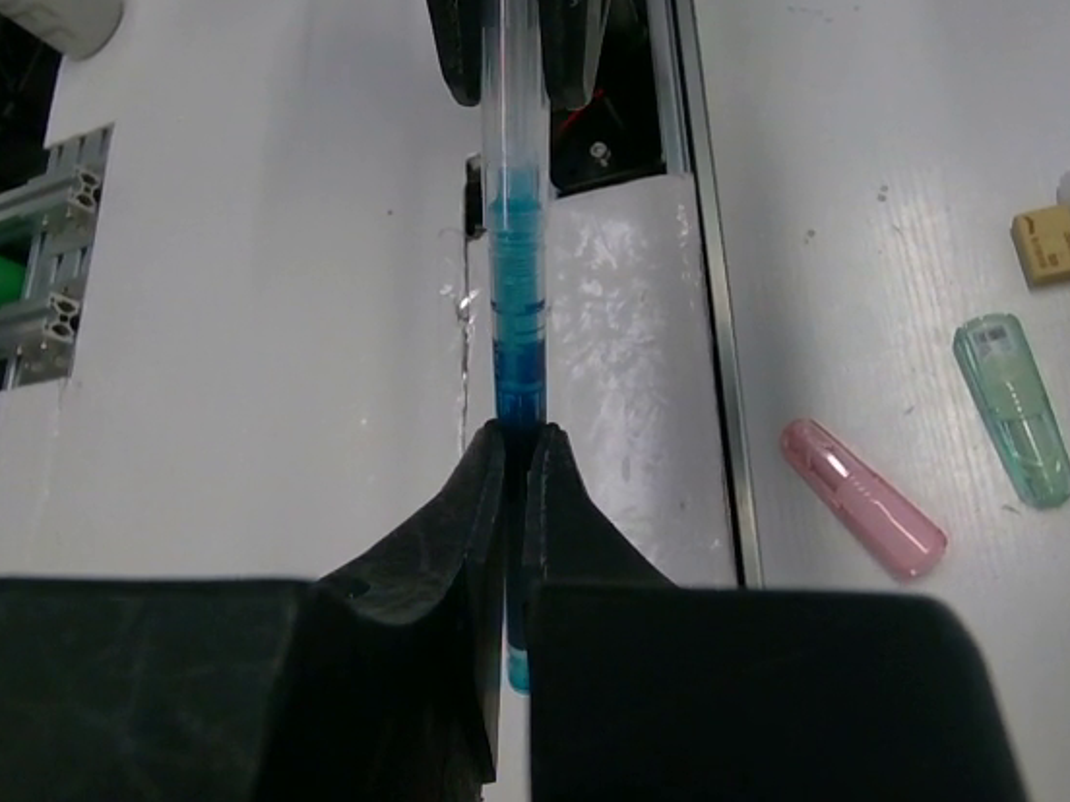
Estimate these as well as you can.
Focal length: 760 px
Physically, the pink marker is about 3.4 inches in length.
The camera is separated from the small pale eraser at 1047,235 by 13.4 inches.
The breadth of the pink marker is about 1.0 inches.
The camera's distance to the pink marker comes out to 12.9 inches.
